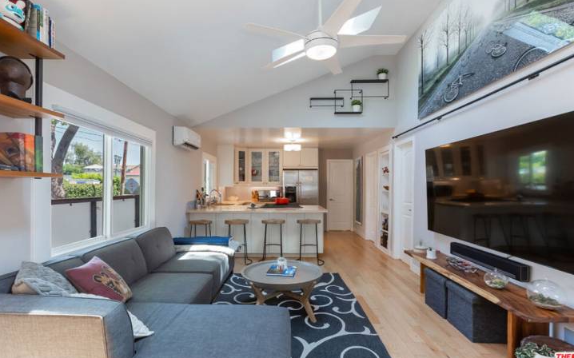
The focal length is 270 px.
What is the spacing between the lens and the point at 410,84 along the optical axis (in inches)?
171

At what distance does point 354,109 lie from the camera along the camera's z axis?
4782 mm

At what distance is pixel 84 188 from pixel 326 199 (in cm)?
613

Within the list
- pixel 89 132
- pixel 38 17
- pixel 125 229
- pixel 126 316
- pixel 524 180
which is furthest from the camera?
pixel 125 229

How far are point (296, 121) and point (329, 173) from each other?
10.8 feet

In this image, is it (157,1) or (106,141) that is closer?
(157,1)

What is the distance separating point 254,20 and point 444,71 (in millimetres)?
2355

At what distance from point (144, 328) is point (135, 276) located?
115 centimetres

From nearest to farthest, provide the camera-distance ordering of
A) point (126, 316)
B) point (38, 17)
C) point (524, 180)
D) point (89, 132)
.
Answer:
point (126, 316) → point (38, 17) → point (524, 180) → point (89, 132)

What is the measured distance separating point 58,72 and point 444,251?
13.9 feet

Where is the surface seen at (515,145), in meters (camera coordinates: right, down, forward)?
(1.80, -0.26, 2.23)

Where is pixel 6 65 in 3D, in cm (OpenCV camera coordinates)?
(-162, -65, 155)

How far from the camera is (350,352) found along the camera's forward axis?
2.15 metres

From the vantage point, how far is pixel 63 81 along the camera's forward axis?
2143 millimetres

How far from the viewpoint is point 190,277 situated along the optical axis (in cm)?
256

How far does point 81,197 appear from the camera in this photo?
107 inches

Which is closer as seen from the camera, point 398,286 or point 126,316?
point 126,316

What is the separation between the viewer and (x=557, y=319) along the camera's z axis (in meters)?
1.80

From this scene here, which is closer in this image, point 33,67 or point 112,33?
point 33,67

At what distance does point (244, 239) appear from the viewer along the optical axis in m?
4.92

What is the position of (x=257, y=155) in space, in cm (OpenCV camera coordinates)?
(-78, -62, 722)

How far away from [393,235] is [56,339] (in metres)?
4.81

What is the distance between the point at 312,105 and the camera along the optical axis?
4898 mm
